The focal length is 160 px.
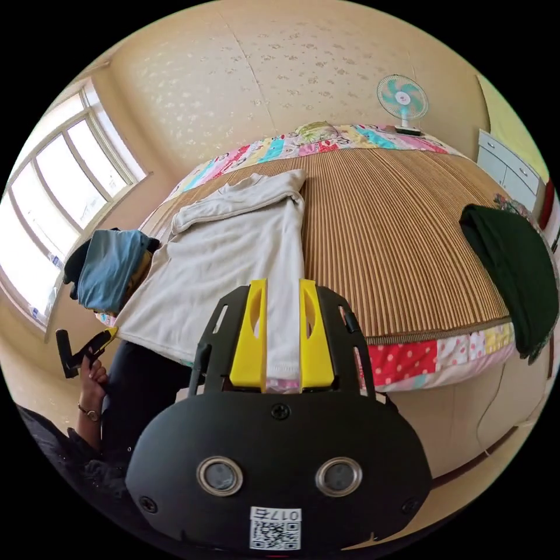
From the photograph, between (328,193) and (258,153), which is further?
(258,153)

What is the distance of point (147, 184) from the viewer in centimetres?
125.9

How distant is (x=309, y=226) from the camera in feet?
1.209

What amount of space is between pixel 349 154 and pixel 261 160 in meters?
0.512

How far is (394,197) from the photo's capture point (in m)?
0.349

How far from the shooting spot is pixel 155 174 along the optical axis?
1.316 metres

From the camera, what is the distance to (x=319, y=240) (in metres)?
0.334

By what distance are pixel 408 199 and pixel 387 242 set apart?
0.212 metres

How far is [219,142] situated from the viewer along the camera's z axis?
1.236m

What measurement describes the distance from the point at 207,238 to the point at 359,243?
15.66 inches

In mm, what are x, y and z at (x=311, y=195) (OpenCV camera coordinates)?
(93, -270, 444)

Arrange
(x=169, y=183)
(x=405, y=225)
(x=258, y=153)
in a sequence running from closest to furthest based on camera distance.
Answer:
(x=405, y=225) < (x=258, y=153) < (x=169, y=183)

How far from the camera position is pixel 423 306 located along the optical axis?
0.658 feet

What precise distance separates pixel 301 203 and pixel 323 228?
111 mm

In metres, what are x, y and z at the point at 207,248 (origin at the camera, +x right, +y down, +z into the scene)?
(-0.197, -0.099, 0.414)

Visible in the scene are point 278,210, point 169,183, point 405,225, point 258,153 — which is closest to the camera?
point 405,225

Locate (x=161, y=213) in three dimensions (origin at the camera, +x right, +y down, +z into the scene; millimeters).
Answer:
(-815, -489, 882)

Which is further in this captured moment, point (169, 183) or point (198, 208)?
point (169, 183)

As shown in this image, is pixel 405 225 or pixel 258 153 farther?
pixel 258 153

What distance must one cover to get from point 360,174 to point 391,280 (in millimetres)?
435

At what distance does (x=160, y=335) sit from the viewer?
1.016ft

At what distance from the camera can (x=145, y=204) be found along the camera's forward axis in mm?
1293

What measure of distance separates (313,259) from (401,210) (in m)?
0.273
